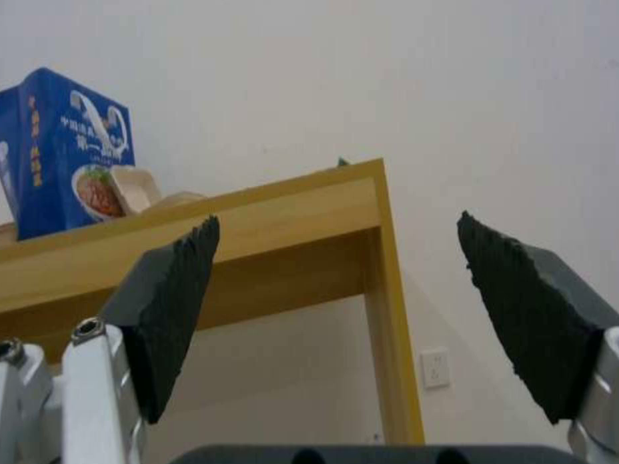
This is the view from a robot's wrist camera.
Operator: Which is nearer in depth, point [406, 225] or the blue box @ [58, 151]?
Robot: The blue box @ [58, 151] is nearer.
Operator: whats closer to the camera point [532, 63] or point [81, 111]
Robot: The nearer one is point [81, 111].
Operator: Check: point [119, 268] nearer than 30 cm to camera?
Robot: Nope
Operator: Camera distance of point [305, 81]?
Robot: 114.6 cm from the camera.
